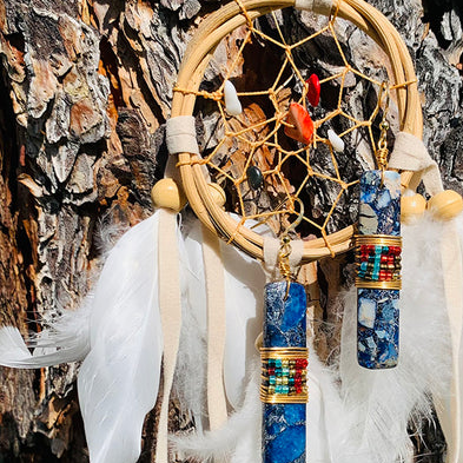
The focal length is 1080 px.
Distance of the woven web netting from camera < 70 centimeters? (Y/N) Y
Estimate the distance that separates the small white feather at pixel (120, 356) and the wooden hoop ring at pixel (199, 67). Close to 7.2 centimeters.
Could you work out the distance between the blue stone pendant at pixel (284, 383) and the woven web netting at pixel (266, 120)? Straight line: 6.8 centimeters.
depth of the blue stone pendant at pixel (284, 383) Somewhere near 25.3 centimeters.
